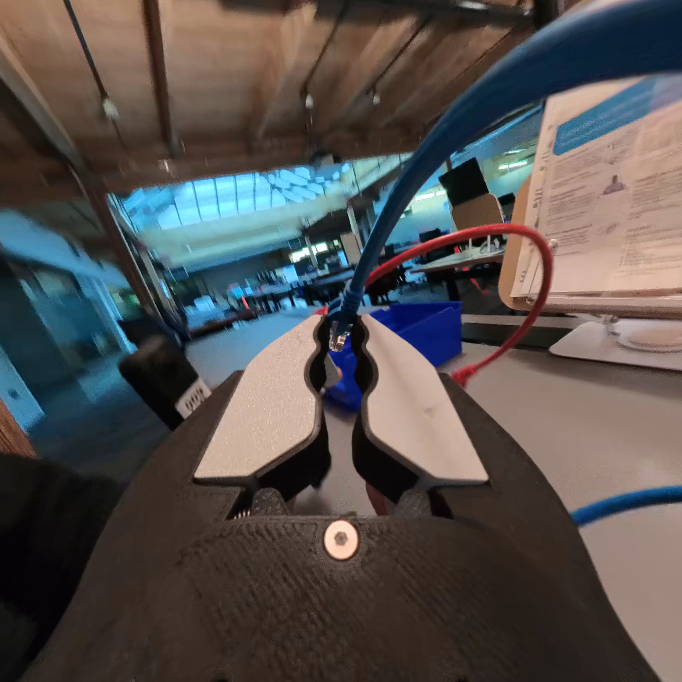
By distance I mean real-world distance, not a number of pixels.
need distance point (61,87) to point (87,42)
Somewhere around 703 millimetres.

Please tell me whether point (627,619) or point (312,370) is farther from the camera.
Point (627,619), it's more distant.

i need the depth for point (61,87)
2955 millimetres from the camera.

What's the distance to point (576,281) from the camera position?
Looks like 387 millimetres.

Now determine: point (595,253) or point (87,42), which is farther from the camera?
Farther: point (87,42)

